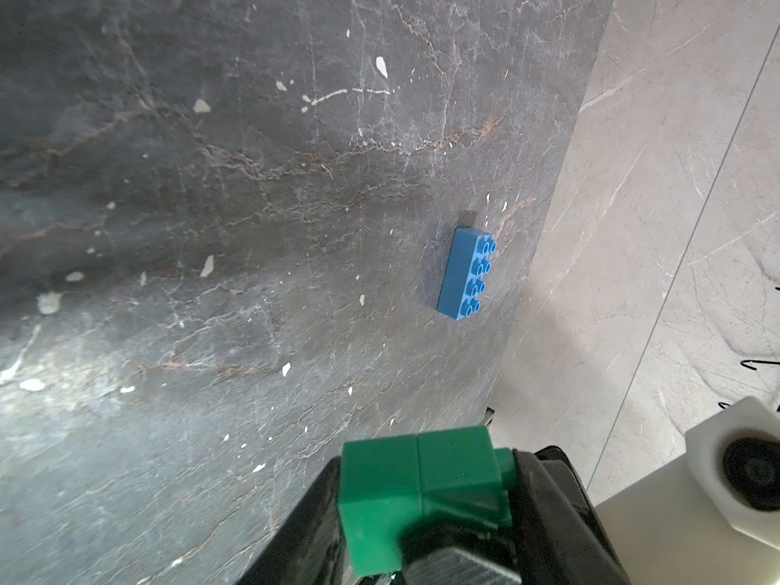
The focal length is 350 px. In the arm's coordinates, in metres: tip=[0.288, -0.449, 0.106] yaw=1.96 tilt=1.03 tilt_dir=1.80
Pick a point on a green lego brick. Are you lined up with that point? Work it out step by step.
Green lego brick: at (419, 490)
Where the gripper would land if it went straight down: (237, 352)
Error right in the picture ≈ -0.012 m, after correcting for the viewing angle (in raw pixels, the point is right of the landing spot)
Error up in the picture ≈ 0.019 m, after correcting for the viewing angle (in raw pixels, the point is below the landing spot)
Picture right, in the arm's axes = (cos(yaw), sin(yaw)) = (cos(1.96), sin(1.96)) = (-0.379, 0.925)
Picture up, in the arm's axes = (-sin(yaw), cos(yaw)) = (-0.925, -0.379)
Move = error right × picture right + error up × picture up = -0.012 × (-0.379, 0.925) + 0.019 × (-0.925, -0.379) = (-0.013, -0.018) m
New position = tip + move = (0.288, -0.449) + (-0.013, -0.018) = (0.275, -0.467) m
Length of the move = √((-0.013)² + (-0.018)²) = 0.022 m
Lined up (within 0.02 m)? 0.022 ≥ 0.02, so no
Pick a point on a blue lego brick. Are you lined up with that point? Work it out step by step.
Blue lego brick: at (463, 275)
Where the gripper would land if it went straight down: (237, 352)
Error right in the picture ≈ 0.151 m
Error up in the picture ≈ -0.047 m, after correcting for the viewing angle (in raw pixels, the point is above the landing spot)
Picture right, in the arm's axes = (cos(yaw), sin(yaw)) = (cos(1.96), sin(1.96)) = (-0.379, 0.925)
Picture up, in the arm's axes = (-sin(yaw), cos(yaw)) = (-0.925, -0.379)
Move = error right × picture right + error up × picture up = 0.151 × (-0.379, 0.925) + (-0.047) × (-0.925, -0.379) = (-0.014, 0.157) m
New position = tip + move = (0.288, -0.449) + (-0.014, 0.157) = (0.274, -0.292) m
Length of the move = √((-0.014)² + 0.157²) = 0.158 m
Lined up (within 0.02 m)? 0.158 ≥ 0.02, so no
